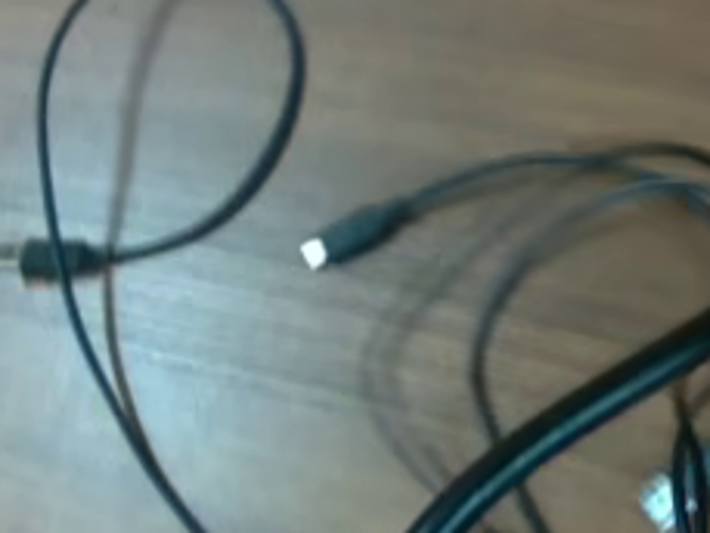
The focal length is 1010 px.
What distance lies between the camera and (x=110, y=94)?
0.428 metres

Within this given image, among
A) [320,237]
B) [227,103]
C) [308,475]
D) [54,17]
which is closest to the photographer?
[308,475]

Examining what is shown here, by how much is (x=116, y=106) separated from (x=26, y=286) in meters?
0.083

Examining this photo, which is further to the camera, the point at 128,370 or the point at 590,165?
the point at 128,370

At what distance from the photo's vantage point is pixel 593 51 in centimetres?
37.5

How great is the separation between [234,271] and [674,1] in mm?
187

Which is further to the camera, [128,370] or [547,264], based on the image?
[128,370]

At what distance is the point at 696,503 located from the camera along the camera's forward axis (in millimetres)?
317

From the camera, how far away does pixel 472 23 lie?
39.1 cm

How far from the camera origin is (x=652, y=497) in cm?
32.1

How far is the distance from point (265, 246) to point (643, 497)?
16.5 cm

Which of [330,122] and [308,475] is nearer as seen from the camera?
[308,475]

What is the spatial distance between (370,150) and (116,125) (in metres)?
0.111

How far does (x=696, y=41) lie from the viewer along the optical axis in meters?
0.366

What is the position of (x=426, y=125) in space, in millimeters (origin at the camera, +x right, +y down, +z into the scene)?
(26, -52, 384)

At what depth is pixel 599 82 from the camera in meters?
0.370

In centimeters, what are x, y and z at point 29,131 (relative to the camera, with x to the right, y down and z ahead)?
(-13.9, -5.7, 43.3)

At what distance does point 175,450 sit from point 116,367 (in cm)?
4.3

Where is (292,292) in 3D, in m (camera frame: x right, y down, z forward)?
(-0.023, 0.011, 0.377)

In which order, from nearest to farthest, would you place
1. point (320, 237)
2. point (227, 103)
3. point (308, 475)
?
point (308, 475) < point (320, 237) < point (227, 103)

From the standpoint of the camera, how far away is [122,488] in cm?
37.2

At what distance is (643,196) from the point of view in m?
0.353

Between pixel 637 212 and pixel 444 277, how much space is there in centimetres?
7.0
